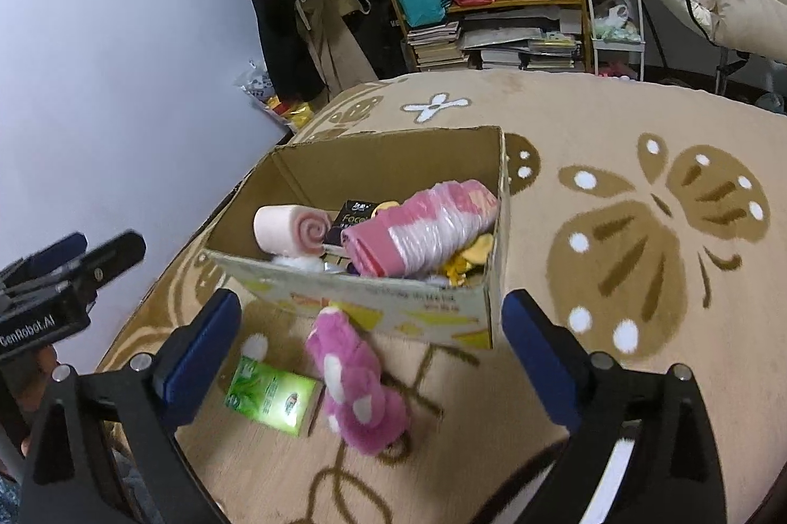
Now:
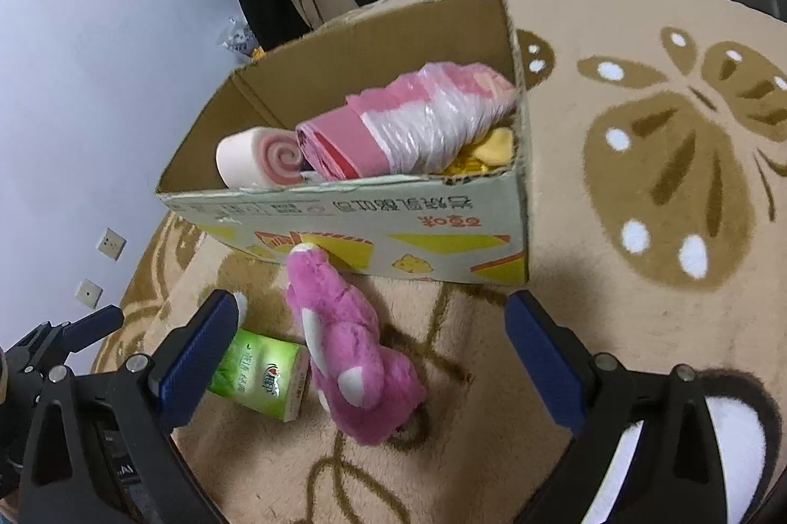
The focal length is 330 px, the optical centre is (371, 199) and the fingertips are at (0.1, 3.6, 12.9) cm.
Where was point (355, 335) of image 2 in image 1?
[368, 376]
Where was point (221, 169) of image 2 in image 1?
[257, 233]
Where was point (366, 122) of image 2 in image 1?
[392, 234]
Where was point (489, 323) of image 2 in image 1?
[461, 375]
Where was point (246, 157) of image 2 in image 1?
[282, 228]
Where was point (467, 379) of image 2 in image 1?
[441, 413]
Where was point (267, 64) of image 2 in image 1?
[304, 149]
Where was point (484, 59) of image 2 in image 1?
[480, 176]
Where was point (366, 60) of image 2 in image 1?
[387, 164]
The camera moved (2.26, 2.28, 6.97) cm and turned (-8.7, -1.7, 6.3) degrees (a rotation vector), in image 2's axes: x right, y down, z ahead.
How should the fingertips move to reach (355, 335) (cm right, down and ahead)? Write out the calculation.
Match in image 1: (368, 376)
Lens distortion: too large to triangulate
Estimated depth ~ 14.8 cm
Right of the camera ~ -0.7 cm
Down from the camera ~ 6.5 cm
From the fingertips = (right, down, depth) - fingertips = (-0.7, 6.5, 14.8) - (0.1, 3.6, 12.9) = (-0.8, 2.9, 1.9) cm
Between the fingers? no
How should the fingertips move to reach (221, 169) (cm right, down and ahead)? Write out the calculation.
Match in image 1: (257, 233)
Lens distortion: too large to triangulate
Estimated depth ~ 25.9 cm
Right of the camera ~ -12.7 cm
Down from the camera ~ -2.6 cm
From the fingertips = (right, down, depth) - fingertips = (-12.7, -2.6, 25.9) - (0.1, 3.6, 12.9) = (-12.8, -6.2, 13.0) cm
Between the fingers? no
